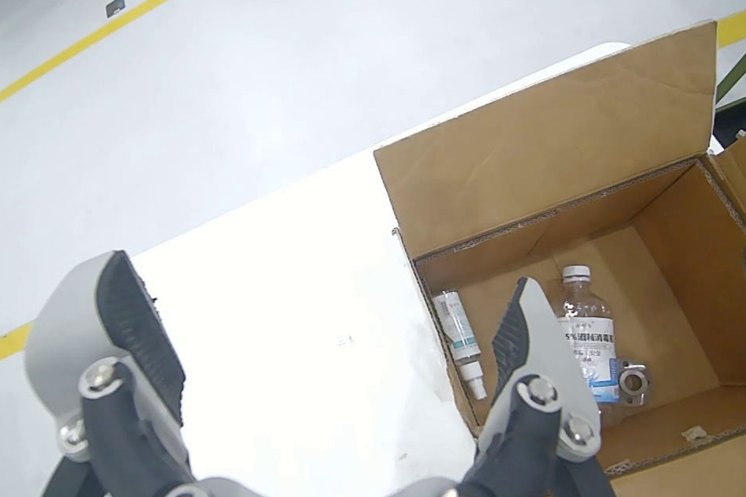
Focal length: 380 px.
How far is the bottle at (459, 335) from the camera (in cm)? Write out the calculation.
Real size ≈ 13.9 cm
Edge pixels: (443, 291), (483, 399)
Apparent size = sqrt((483 - 443)^2 + (399 - 291)^2) = 115 px
Depth = focal length * real size / apparent size = 380 * 13.9 / 115 = 45.9 cm
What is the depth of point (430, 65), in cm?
135.2
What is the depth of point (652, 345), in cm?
44.0
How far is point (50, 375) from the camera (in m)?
0.084
